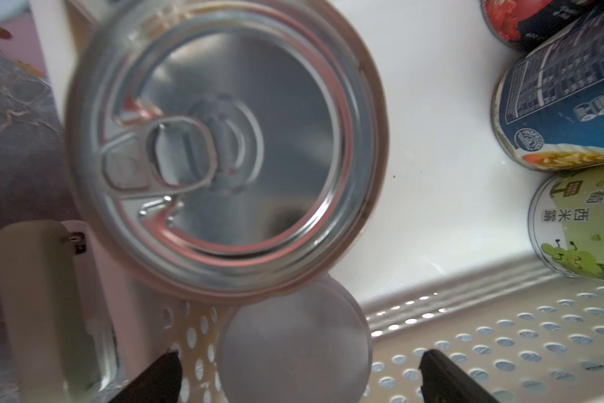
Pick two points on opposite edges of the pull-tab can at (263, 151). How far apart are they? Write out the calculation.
True size ≈ 8.7 cm
Endpoints: (66, 151), (385, 151)
Size in pixels = 385 - 66 = 319 px
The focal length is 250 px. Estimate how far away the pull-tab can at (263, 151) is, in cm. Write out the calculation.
Depth = focal length · true size / size in pixels = 250 · 8.7 / 319 = 6.8 cm
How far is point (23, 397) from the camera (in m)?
0.134
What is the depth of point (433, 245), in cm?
18.4
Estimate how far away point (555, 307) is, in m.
0.162
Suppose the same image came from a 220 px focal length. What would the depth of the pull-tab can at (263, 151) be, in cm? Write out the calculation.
Depth = focal length · true size / size in pixels = 220 · 8.7 / 319 = 6.0 cm
